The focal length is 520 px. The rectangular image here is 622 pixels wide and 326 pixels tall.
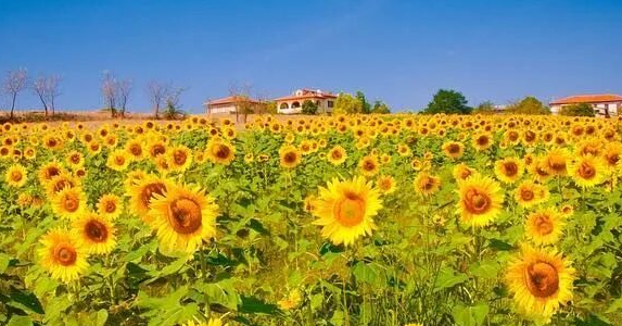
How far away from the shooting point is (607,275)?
3564 mm

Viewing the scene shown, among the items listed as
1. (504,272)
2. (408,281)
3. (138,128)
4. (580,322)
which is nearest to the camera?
(580,322)

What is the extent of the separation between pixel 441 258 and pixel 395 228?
74 cm

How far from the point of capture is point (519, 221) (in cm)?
532

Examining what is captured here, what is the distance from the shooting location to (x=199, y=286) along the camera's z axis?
2.48 meters

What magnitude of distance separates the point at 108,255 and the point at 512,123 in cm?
1481

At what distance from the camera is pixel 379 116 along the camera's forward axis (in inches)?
1021

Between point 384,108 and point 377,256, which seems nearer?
point 377,256

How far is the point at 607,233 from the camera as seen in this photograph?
419 centimetres

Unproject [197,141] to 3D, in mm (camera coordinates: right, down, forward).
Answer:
(-2748, -520, 12536)

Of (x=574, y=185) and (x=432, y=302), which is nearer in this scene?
(x=432, y=302)

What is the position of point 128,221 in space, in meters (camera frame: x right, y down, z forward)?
(-1.45, 0.46, 4.18)

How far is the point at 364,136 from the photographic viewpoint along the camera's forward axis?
508 inches

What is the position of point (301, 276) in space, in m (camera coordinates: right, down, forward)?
(-0.07, 0.78, 3.70)

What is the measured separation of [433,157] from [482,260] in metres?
8.39

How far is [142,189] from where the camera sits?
3.28 metres

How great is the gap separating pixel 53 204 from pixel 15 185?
3.16m

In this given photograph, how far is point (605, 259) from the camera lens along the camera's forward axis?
4.06 meters

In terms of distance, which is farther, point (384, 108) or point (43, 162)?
point (384, 108)

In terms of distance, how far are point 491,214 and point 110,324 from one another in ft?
9.01

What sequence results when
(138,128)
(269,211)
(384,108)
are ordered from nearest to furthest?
(269,211) → (138,128) → (384,108)

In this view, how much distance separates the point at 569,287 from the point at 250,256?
6.28 feet

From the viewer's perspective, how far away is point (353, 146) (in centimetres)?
1348
